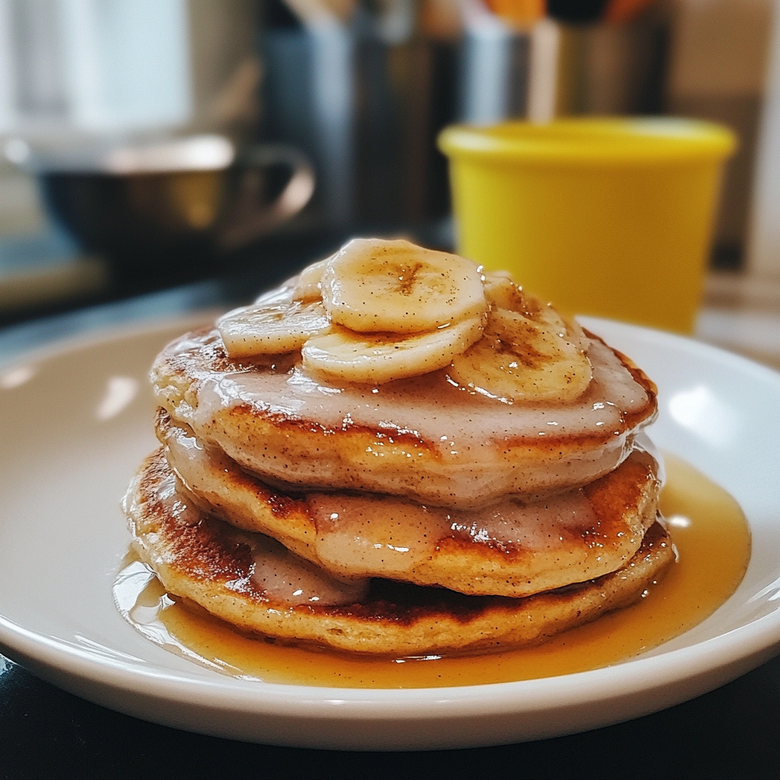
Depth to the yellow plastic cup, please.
Approx. 18.9 inches
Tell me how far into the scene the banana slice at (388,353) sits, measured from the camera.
Approx. 10.6 inches
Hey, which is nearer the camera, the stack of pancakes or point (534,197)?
The stack of pancakes
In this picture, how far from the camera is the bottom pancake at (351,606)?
Approx. 10.7 inches
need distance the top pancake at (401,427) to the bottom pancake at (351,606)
Approx. 1.5 inches
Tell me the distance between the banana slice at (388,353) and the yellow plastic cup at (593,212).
Approx. 9.1 inches
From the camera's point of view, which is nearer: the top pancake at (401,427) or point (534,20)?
The top pancake at (401,427)
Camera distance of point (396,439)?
Approx. 10.3 inches
